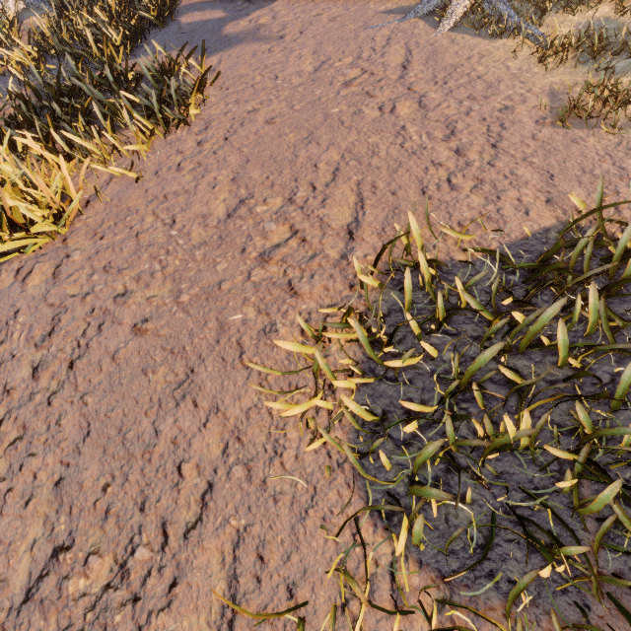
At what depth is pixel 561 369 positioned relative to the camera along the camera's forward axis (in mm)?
3301

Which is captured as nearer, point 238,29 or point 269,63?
point 269,63

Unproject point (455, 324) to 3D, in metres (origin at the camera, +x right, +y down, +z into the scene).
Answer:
(1.65, 0.11, 3.71)

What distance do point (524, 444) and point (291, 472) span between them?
209 centimetres

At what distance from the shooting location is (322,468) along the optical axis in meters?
3.11

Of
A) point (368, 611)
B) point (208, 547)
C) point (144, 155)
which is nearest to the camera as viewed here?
point (368, 611)

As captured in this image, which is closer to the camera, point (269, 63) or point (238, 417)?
point (238, 417)

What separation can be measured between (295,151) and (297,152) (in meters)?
0.05

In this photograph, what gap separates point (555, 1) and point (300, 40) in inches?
232

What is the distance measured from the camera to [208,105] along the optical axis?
290 inches

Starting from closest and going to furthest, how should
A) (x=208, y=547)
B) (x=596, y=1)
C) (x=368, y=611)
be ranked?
(x=368, y=611) → (x=208, y=547) → (x=596, y=1)

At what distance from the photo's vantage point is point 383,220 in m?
4.70

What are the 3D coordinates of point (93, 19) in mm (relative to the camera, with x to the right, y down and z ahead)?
(-7774, -10359, 11031)

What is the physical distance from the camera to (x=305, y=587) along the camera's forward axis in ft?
8.80

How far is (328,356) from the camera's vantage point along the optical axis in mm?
3707

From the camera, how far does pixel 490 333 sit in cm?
320

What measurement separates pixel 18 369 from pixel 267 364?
3.65m

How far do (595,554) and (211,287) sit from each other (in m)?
4.75

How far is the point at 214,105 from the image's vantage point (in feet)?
24.1

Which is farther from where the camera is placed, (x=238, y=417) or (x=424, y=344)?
(x=238, y=417)

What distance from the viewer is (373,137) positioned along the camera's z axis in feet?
19.0

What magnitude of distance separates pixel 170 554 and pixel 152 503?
0.51 m

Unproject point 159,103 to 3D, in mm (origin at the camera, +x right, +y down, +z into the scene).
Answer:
(-3365, -4575, 6793)
